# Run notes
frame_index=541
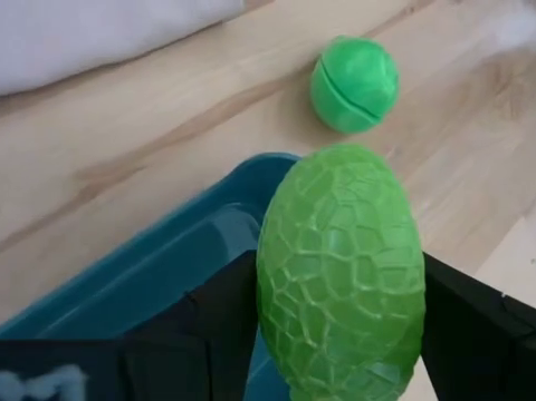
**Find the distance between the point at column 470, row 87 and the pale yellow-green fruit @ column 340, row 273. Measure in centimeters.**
27.7

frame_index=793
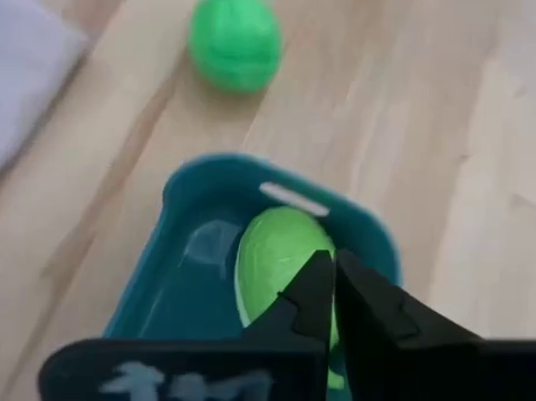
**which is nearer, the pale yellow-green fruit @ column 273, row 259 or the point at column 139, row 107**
pale yellow-green fruit @ column 273, row 259

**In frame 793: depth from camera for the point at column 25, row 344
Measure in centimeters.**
16.7

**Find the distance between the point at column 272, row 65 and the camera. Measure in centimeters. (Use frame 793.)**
19.0

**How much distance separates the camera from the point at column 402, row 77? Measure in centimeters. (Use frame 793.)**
24.3

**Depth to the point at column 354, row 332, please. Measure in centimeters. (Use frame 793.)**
7.6

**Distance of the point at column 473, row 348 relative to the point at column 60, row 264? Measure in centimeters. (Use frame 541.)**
16.0

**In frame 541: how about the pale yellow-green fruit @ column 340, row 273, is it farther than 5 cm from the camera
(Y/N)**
Y

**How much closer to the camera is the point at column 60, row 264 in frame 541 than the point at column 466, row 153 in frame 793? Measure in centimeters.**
8.1

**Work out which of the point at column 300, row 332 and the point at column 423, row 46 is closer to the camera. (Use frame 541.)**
point at column 300, row 332

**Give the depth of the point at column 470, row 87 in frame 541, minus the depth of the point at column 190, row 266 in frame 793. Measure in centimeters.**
9.4

